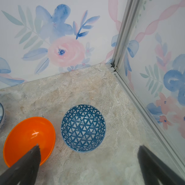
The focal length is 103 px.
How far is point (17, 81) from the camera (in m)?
0.410
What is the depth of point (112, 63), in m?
0.522
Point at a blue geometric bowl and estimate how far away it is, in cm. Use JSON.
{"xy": [83, 128], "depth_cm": 31.2}
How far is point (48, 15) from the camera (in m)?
0.297
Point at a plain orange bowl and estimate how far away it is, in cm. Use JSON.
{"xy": [29, 139], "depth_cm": 26.9}
